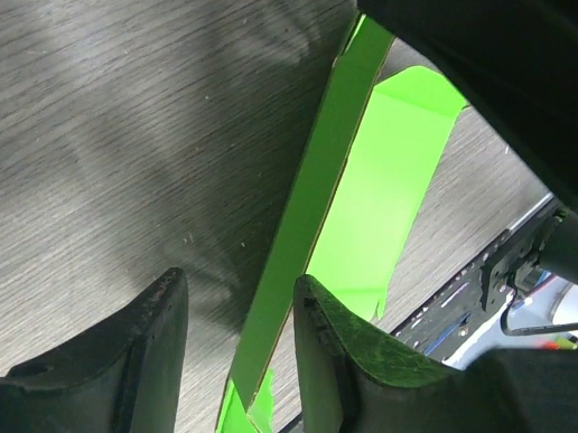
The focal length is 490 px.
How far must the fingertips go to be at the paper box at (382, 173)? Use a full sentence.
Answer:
The paper box at (382, 173) is located 162 millimeters from the end effector's fingertips.
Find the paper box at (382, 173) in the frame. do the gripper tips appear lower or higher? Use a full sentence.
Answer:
In the frame, the gripper tips appear lower than the paper box at (382, 173).
